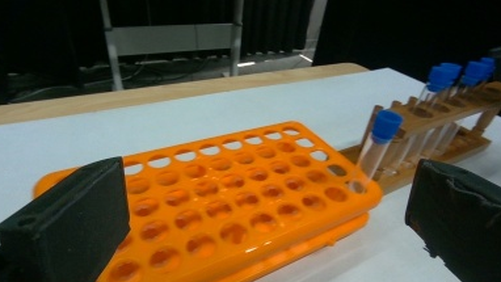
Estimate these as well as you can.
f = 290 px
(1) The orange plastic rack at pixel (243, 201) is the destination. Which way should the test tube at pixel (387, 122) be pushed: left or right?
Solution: left
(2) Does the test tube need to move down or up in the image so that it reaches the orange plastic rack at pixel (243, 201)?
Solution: down
